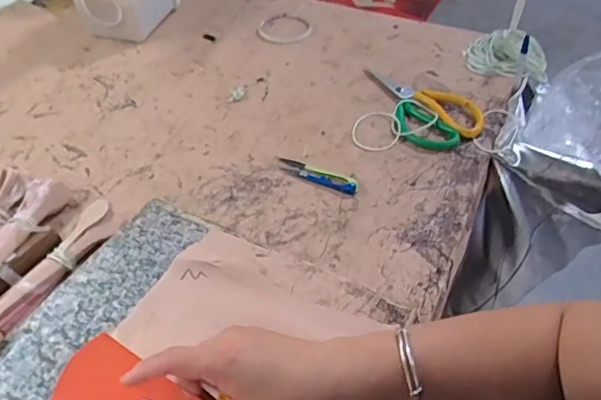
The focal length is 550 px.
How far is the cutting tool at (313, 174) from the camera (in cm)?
63.7
